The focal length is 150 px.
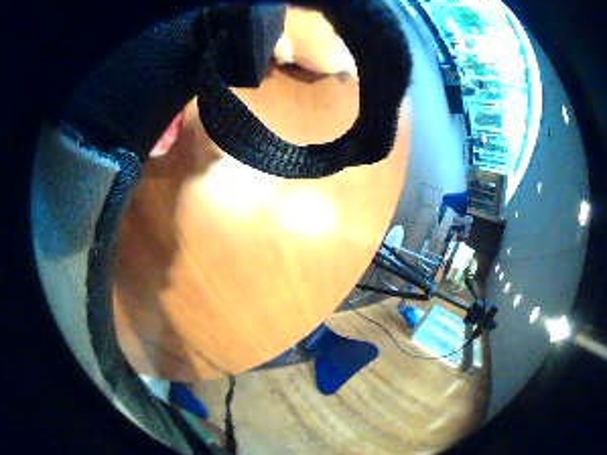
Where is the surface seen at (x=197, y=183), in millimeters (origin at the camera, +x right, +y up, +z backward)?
(-87, 36, -108)

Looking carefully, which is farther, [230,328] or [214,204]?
[230,328]

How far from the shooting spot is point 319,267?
0.686ft

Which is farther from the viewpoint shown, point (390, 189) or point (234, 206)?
point (390, 189)

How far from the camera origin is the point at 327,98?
0.452ft

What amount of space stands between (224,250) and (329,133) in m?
0.17

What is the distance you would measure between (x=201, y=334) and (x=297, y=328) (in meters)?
0.15

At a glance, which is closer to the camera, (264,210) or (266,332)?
(264,210)

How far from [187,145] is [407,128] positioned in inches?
14.49

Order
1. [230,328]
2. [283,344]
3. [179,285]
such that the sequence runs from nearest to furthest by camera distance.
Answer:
[179,285], [230,328], [283,344]

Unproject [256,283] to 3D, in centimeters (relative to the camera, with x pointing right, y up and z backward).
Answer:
(-5.3, -6.3, -16.4)

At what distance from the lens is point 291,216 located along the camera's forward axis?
162 mm

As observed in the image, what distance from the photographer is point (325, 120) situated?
146 mm

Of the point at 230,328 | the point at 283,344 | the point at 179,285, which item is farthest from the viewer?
the point at 283,344

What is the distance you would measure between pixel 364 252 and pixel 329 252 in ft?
0.29

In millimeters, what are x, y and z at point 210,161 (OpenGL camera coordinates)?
(-77, 54, -107)

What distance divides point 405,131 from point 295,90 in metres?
0.25

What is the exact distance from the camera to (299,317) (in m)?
0.23

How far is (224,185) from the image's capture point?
119 mm

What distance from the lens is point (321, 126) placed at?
0.15 meters

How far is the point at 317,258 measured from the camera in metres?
0.20

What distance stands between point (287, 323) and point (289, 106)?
0.28 meters

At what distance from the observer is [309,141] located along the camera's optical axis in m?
0.14
